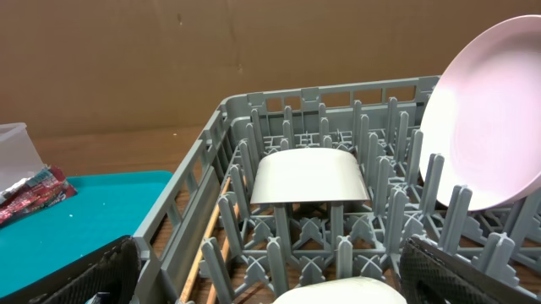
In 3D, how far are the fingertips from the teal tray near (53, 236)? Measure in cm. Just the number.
41.9
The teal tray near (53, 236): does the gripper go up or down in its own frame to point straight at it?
down
